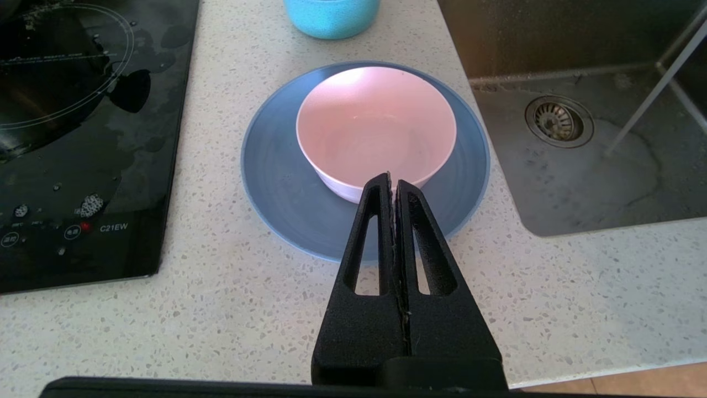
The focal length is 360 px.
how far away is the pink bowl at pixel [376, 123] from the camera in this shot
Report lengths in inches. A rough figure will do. 12 inches
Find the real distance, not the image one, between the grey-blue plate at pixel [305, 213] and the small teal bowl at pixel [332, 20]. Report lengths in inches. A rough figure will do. 8 inches
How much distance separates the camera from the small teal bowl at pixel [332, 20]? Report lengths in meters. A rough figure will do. 0.34 meters
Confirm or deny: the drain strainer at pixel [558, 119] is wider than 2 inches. yes
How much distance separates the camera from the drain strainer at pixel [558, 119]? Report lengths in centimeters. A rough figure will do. 60 centimeters
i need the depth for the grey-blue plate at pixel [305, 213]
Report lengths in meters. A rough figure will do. 0.26 meters
